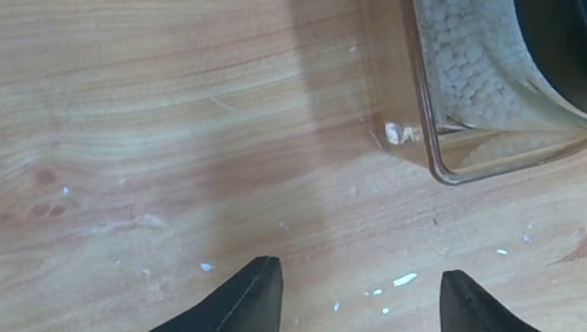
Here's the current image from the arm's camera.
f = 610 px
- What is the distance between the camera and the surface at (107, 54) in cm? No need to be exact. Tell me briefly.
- Roughly 21cm.
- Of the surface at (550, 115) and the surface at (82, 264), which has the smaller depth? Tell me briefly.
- It looks like the surface at (550, 115) is nearer.
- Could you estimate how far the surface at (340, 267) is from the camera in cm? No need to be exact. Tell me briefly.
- Roughly 22cm from the viewpoint.
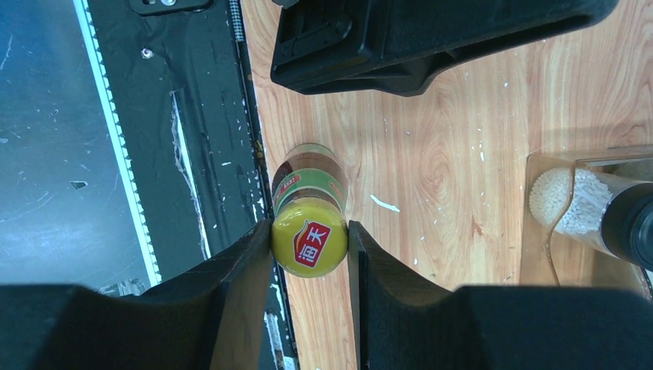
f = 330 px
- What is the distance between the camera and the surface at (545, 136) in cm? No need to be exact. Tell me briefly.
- Roughly 32cm.
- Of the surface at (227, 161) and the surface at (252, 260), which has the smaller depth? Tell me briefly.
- It looks like the surface at (252, 260) is nearer.
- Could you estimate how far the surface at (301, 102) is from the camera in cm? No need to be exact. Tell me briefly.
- Roughly 31cm from the viewpoint.
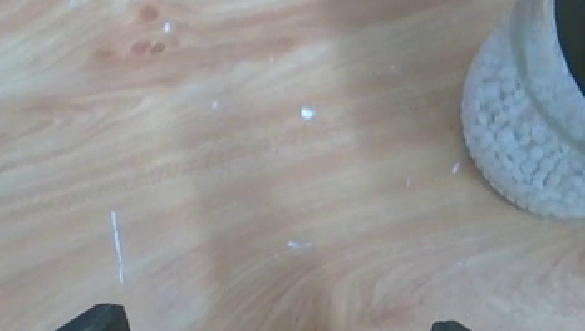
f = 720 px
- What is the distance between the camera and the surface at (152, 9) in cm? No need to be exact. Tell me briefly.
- Roughly 23cm.
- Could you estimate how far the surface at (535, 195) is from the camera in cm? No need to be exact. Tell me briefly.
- Roughly 19cm from the viewpoint.
